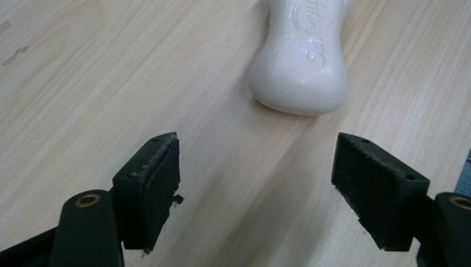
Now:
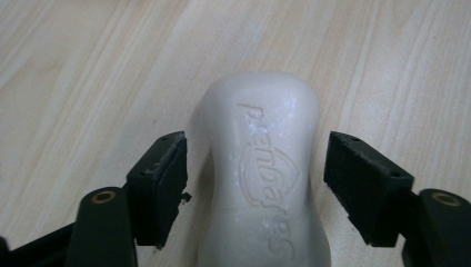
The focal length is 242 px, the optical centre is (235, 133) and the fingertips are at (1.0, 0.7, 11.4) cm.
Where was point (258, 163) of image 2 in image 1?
[307, 9]
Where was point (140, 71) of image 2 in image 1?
out of view
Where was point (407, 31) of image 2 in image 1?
out of view
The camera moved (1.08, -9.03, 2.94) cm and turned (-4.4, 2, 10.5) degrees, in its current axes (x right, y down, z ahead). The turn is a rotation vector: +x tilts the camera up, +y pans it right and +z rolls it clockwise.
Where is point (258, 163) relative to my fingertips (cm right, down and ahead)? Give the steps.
Match in image 1: (307, 9)
Lens distortion: small
Without the rotation = (307, 9) rotated by (4.4, -2, -10.5) degrees = (275, -25)
Parallax in y = -25 - 163 = -188 px
Pixels from centre = -25 - 133 = -158 px
Depth = (focal length * move down - pixels from centre * move ahead) / parallax = (242 * (-9.03) - (-158) * 2.94) / (-188) = (-2185.26 - (-464.52)) / (-188) = -1720.74 / (-188) = 9.2 cm
Right of the camera = (x - centre x) * depth / focal length = (258 - 235) * 9.2 / 242 = 0.9 cm
Down from the camera = (y - centre y) * depth / focal length = (163 - 133) * 9.2 / 242 = 1.1 cm
Offset = (right, down, depth) - fingertips = (0.9, 1.1, 9.2) - (1.0, 0.7, 11.4) = (-0.1, 0.4, -2.2) cm
Is that point where the fingertips would close? yes
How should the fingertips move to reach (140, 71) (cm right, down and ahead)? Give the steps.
Match in image 1: out of view, so can't triangulate
Depth ≈ 13.3 cm
Right of the camera = (x - centre x) * depth / focal length = (140 - 235) * 13.3 / 242 = -5.2 cm
Down from the camera = (y - centre y) * depth / focal length = (71 - 133) * 13.3 / 242 = -3.4 cm
Offset = (right, down, depth) - fingertips = (-5.2, -3.4, 13.3) - (1.0, 0.7, 11.4) = (-6.2, -4.1, 1.9) cm
Is that point where the fingertips would close? no
